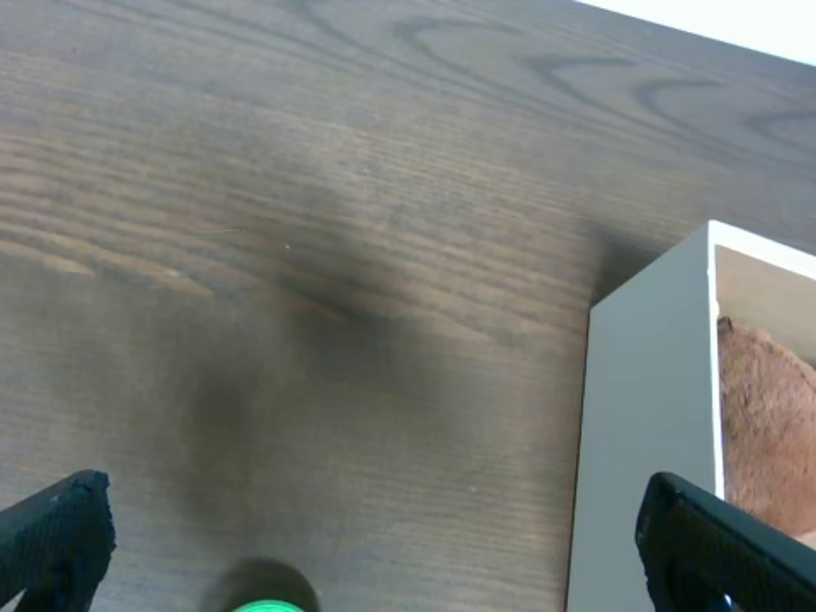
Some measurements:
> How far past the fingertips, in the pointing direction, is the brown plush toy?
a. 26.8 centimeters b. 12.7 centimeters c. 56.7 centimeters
b
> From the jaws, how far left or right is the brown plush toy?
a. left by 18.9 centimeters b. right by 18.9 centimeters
b
